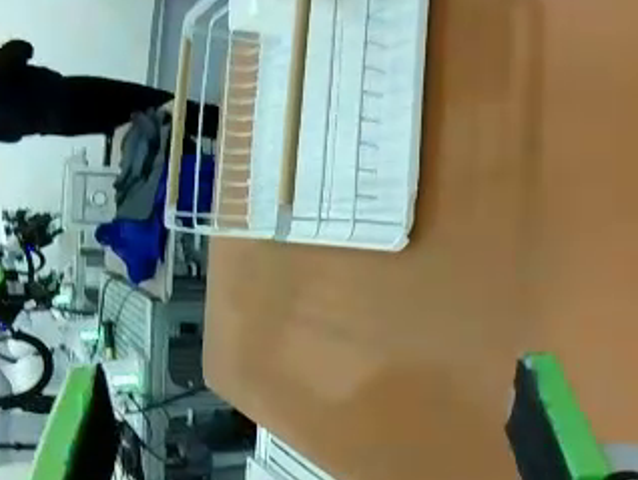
Input: How far is it from the point at (448, 111) over to the point at (352, 290)? In cm, please. Roughly is fine. Answer in JSON.
Output: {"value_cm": 24}
Input: Which one is farther, camera-wise: the point at (432, 207) or the point at (352, 290)? Answer in JSON.
Output: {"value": "point at (352, 290)"}
Input: closest to cam between the point at (448, 111) and the point at (177, 235)? Answer in JSON.
Output: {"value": "point at (448, 111)"}
Input: 100 cm: is the point at (524, 11) farther than that from the camera? Answer in JSON.
Output: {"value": false}
Input: In this picture, how far from the camera is the point at (197, 472)? In cm, please. Roughly is fine. Answer in JSON.
Output: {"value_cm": 240}
